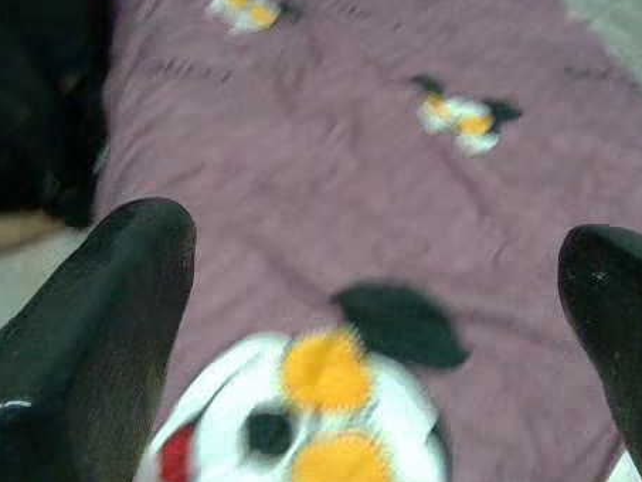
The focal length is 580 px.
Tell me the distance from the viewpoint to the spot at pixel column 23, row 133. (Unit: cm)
Roughly 92.2 centimeters.
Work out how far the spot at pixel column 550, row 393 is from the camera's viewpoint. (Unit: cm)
It's 42.7 centimeters away.
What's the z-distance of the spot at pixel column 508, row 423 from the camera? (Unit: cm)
Approximately 40.8 centimeters.
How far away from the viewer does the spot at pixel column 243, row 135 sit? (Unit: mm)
Roughly 589 millimeters from the viewpoint.
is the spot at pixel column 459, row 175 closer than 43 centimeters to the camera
no
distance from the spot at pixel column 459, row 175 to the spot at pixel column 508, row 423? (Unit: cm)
25.6 centimeters
